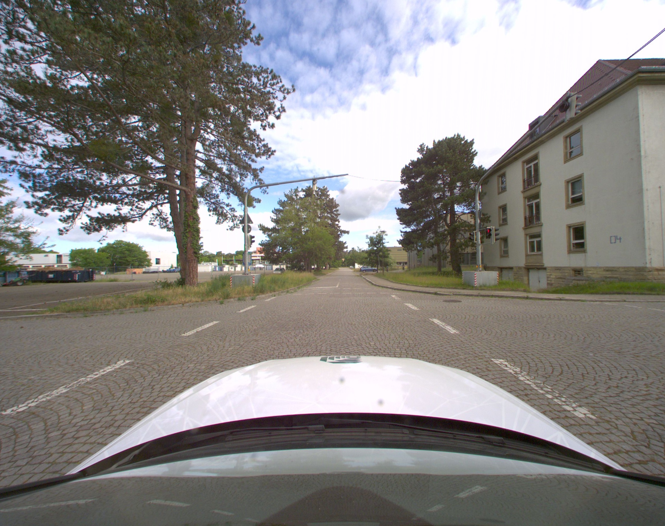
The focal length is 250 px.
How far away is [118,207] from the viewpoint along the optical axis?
18.3 m

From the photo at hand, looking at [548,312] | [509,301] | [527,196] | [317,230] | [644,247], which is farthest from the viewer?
[317,230]

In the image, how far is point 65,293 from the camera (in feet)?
50.7

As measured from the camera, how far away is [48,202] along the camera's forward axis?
13461 mm

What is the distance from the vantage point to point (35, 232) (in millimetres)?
23411

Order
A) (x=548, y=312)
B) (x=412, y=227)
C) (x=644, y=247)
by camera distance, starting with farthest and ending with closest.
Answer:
(x=412, y=227), (x=644, y=247), (x=548, y=312)

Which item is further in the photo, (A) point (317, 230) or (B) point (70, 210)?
(A) point (317, 230)

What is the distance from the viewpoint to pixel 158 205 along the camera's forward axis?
1638cm

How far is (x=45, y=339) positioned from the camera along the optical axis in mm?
5612

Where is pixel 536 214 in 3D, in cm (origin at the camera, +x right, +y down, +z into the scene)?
(1906, -445, 2373)

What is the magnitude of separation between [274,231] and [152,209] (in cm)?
3563

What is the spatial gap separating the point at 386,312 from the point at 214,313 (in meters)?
5.73

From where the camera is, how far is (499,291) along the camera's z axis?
12938 millimetres

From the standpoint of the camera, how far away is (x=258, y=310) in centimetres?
864

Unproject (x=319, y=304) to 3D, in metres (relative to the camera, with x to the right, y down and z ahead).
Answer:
(-0.71, 1.67, 9.75)

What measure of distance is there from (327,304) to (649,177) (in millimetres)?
20113

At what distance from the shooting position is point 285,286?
16.8m

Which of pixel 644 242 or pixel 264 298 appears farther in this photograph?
pixel 644 242

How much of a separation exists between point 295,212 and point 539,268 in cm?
3636

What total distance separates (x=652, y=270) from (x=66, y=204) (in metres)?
33.4

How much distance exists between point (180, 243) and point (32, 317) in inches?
296

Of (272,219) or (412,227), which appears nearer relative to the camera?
(412,227)

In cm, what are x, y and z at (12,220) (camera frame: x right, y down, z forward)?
(-3017, -376, 2311)
